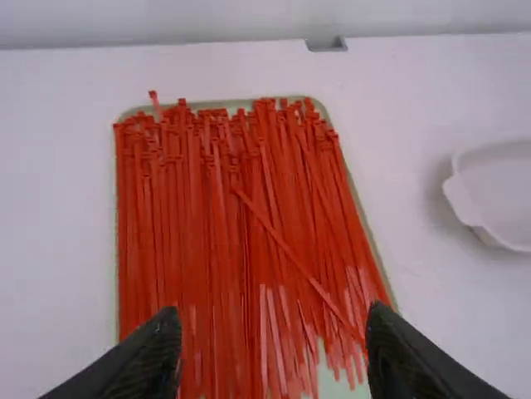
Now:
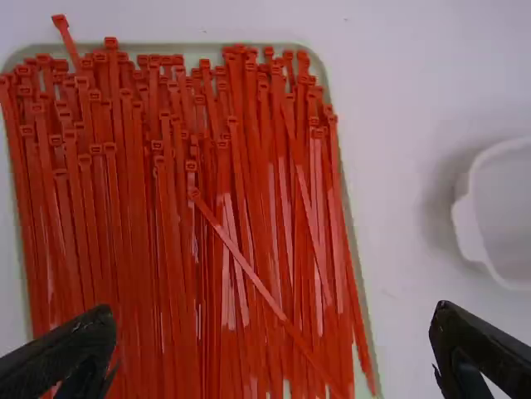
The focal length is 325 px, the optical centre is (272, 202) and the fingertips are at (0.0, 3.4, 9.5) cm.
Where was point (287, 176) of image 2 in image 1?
[304, 174]
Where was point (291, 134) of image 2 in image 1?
[304, 148]
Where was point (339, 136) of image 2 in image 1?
[342, 148]
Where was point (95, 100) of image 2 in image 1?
[170, 131]
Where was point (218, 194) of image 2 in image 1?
[253, 186]
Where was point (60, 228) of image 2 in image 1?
[144, 207]
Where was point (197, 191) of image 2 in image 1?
[238, 183]
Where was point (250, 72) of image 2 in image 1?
[271, 112]
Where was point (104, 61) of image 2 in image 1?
[177, 112]
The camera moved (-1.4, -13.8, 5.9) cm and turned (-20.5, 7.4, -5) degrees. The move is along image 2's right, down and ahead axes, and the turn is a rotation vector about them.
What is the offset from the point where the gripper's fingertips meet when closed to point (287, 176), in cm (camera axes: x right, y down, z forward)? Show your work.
Same point in image 1: (304, 174)
Lens distortion: small
Corrected for the turn = (304, 174) rotated by (20.5, -7.4, 5) degrees = (271, 49)
Disparity in y = 49 - 176 = -127 px
Pixels from centre = 49 - 202 = -153 px
Depth = (focal length · move down - pixels from centre · move ahead) / disparity = (325 · (-13.8) - (-153) · 5.9) / (-127) = (-4485 - (-902.7)) / (-127) = -3582.3 / (-127) = 28.2 cm
Right of the camera = (x - centre x) · depth / focal length = (287 - 272) · 28.2 / 325 = 1.3 cm
Down from the camera = (y - centre y) · depth / focal length = (176 - 202) · 28.2 / 325 = -2.3 cm
From the fingertips = (right, down, depth) - fingertips = (1.3, -2.3, 28.2) - (0.0, 3.4, 9.5) = (1.3, -5.7, 18.7) cm
Between the fingers? no
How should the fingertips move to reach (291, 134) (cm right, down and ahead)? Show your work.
Same point in image 1: (304, 148)
Lens distortion: small
Corrected for the turn = (304, 148) rotated by (20.5, -7.4, 5) degrees = (274, 17)
Disparity in y = 17 - 134 = -117 px
Pixels from centre = 17 - 202 = -185 px
Depth = (focal length · move down - pixels from centre · move ahead) / disparity = (325 · (-13.8) - (-185) · 5.9) / (-117) = (-4485 - (-1091.5)) / (-117) = -3393.5 / (-117) = 29.0 cm
Right of the camera = (x - centre x) · depth / focal length = (291 - 272) · 29.0 / 325 = 1.7 cm
Down from the camera = (y - centre y) · depth / focal length = (134 - 202) · 29.0 / 325 = -6.1 cm
From the fingertips = (right, down, depth) - fingertips = (1.7, -6.1, 29.0) - (0.0, 3.4, 9.5) = (1.7, -9.5, 19.5) cm
Between the fingers? no
